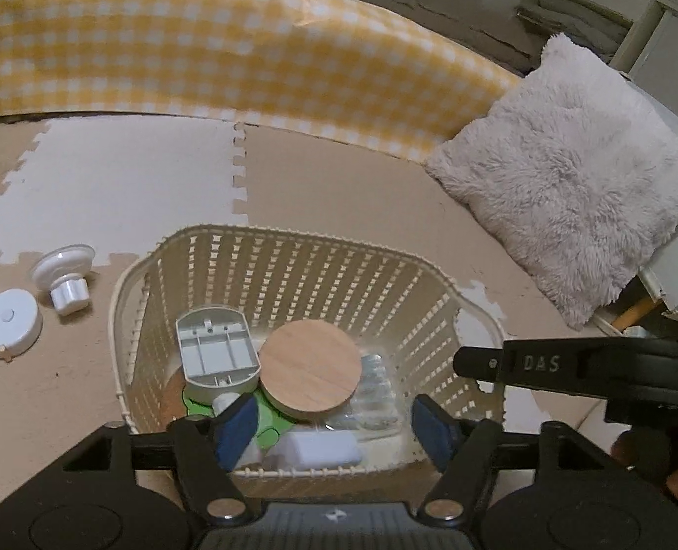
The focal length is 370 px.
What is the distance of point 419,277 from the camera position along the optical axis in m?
0.246

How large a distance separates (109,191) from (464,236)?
443mm

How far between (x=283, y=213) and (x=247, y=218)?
41mm

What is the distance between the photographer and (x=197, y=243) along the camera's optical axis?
19.6cm

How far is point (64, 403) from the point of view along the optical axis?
0.176 meters

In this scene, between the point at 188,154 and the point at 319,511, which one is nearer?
the point at 319,511

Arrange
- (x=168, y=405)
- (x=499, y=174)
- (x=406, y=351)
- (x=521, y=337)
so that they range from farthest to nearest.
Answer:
(x=499, y=174) > (x=521, y=337) > (x=406, y=351) > (x=168, y=405)

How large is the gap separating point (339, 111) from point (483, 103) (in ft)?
0.760

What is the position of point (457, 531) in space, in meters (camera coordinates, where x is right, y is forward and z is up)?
(0.021, 0.049, -0.043)

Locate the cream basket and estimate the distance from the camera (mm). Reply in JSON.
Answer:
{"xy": [287, 262], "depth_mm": 227}

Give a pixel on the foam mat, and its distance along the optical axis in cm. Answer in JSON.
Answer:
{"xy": [361, 188], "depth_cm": 47.5}

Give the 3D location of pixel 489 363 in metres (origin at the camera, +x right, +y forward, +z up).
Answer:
(0.078, 0.175, -0.044)

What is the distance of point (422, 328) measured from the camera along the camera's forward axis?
256 millimetres

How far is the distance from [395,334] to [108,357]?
211mm

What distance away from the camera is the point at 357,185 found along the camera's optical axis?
0.477m

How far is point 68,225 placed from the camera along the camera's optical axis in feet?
0.888

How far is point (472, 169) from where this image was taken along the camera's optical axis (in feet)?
1.706

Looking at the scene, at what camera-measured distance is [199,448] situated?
80 mm
